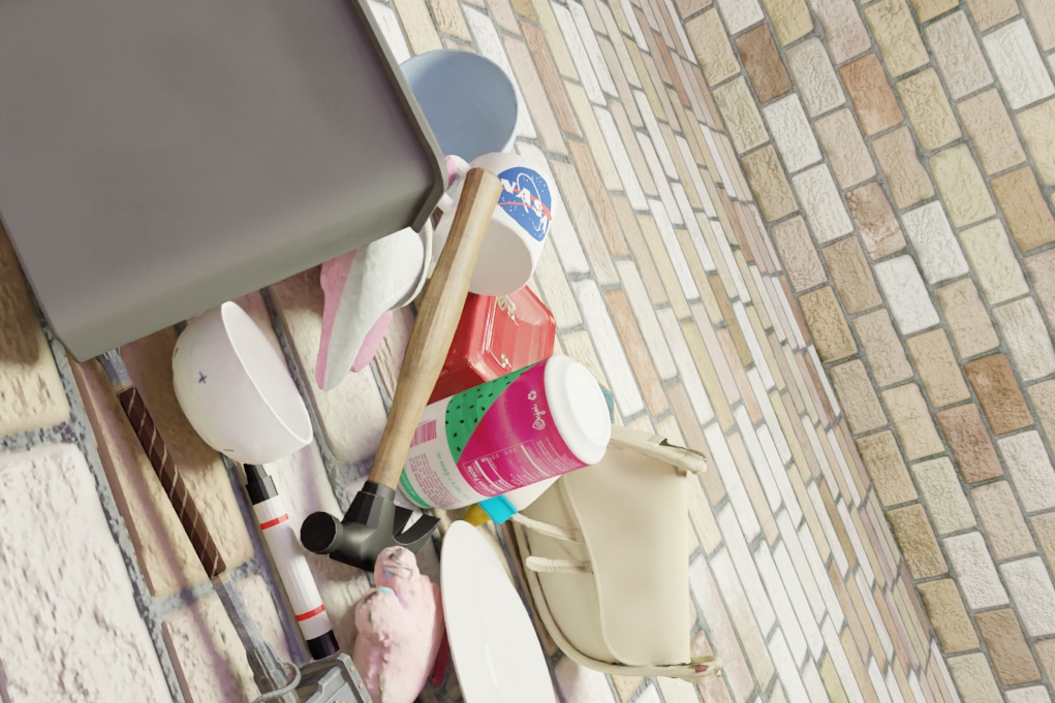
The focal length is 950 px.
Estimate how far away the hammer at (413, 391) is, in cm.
69.3
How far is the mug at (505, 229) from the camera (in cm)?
82.8
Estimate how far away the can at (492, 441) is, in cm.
75.6
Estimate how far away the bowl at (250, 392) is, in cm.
59.7
